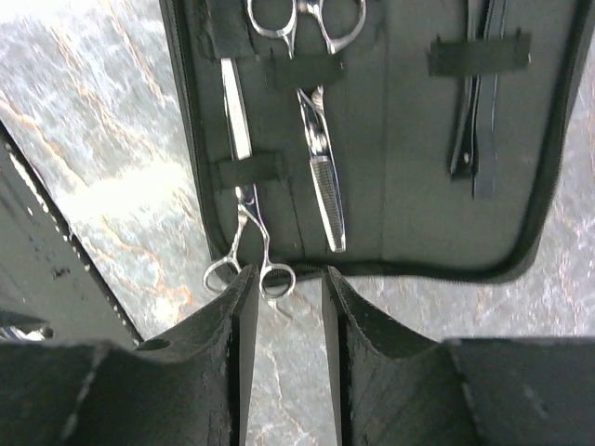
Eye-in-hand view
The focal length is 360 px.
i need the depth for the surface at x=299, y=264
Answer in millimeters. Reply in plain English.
The depth of the surface at x=299, y=264 is 235 millimeters.
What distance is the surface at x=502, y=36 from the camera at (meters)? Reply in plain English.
The surface at x=502, y=36 is at a depth of 0.193 meters.
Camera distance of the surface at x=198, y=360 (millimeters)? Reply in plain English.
The z-distance from the camera to the surface at x=198, y=360 is 59 millimeters.
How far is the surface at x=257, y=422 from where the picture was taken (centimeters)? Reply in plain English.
Along the camera's viewing axis, the surface at x=257, y=422 is 29.8 centimeters out.
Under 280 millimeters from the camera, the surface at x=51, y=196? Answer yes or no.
Yes
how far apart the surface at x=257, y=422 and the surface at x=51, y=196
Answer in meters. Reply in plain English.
As the crow flies, the surface at x=257, y=422 to the surface at x=51, y=196 is 0.230 meters.
